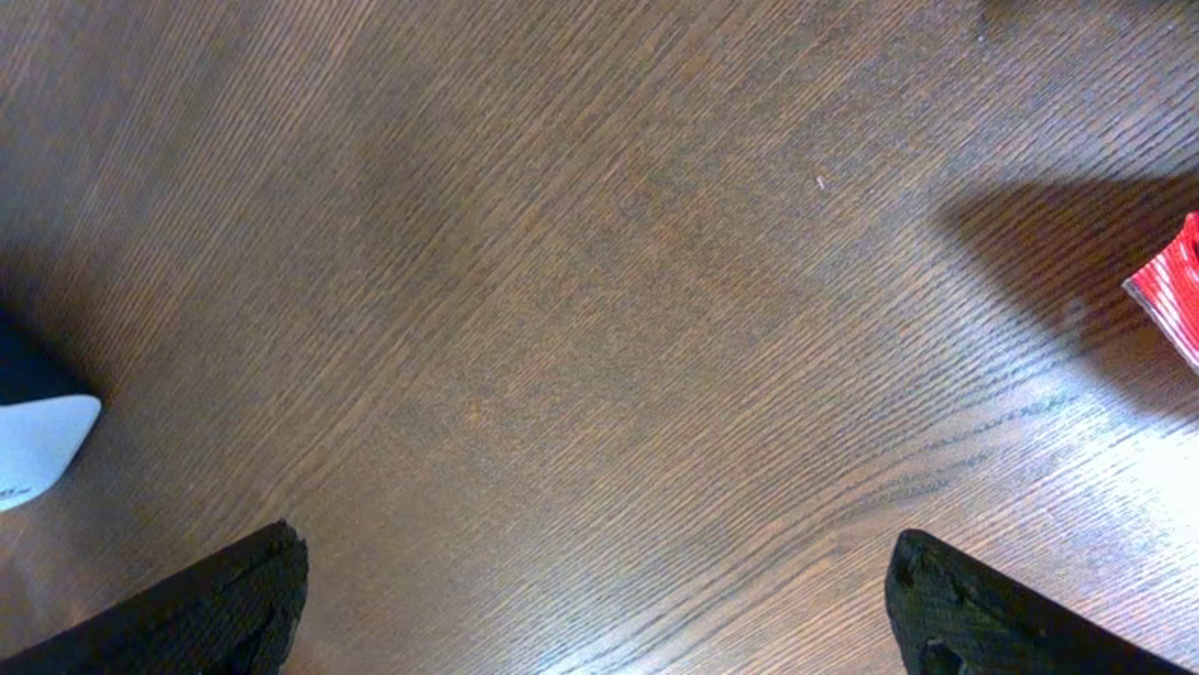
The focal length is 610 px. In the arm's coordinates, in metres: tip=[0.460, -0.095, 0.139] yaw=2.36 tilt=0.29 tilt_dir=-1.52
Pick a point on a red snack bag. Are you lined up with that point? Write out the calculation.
Red snack bag: at (1164, 284)
Spot straight below the gripper: (677, 340)
Error right in the picture ≈ 0.127 m
Error up in the picture ≈ 0.033 m
Picture right, in the arm's axes = (cos(yaw), sin(yaw)) = (cos(2.36), sin(2.36)) = (-0.710, 0.704)
Picture up, in the arm's axes = (-sin(yaw), cos(yaw)) = (-0.704, -0.710)
Move = error right · picture right + error up · picture up = 0.127 · (-0.710, 0.704) + 0.033 · (-0.704, -0.710) = (-0.113, 0.066) m
Goal = tip + move = (0.460, -0.095) + (-0.113, 0.066) = (0.347, -0.029) m
Distance to move = √((-0.113)² + 0.066²) = 0.131 m
Lined up (within 0.02 m)? 0.131 ≥ 0.02, so no
